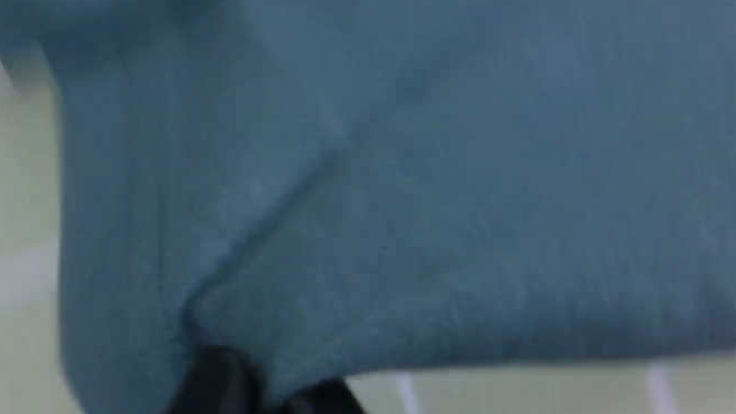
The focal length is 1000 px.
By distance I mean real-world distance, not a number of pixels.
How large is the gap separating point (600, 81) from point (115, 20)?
96 millimetres

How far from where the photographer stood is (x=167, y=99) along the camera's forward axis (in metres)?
0.194

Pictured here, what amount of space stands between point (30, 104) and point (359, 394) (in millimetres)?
94

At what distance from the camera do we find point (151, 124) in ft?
0.639

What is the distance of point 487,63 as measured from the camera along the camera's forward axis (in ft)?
0.637

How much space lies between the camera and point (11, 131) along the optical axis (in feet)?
0.684

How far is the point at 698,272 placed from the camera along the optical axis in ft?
0.664

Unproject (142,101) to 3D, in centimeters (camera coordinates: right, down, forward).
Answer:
(-4.5, -2.1, 19.7)

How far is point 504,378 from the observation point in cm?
21.7

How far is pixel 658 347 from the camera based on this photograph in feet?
0.675

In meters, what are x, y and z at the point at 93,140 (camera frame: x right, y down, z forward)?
(-0.056, -0.014, 0.201)

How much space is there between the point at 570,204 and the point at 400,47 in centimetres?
4.4

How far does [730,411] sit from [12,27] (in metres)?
0.166

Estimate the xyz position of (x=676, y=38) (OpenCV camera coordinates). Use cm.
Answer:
(5.8, -3.2, 19.8)

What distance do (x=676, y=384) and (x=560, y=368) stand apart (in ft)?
0.076

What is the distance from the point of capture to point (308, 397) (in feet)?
0.332

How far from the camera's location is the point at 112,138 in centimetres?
19.9

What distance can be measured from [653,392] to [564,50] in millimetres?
73
